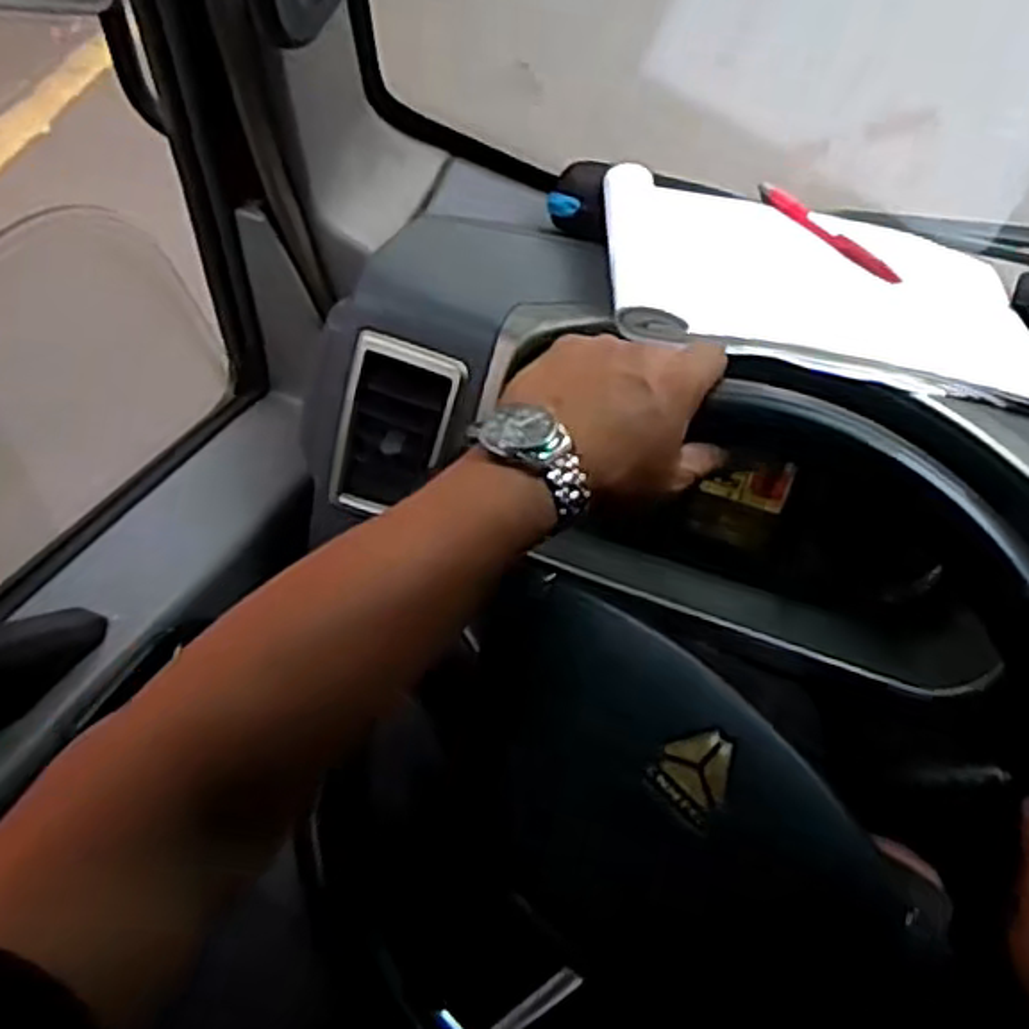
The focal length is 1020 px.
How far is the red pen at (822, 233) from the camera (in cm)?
77.1
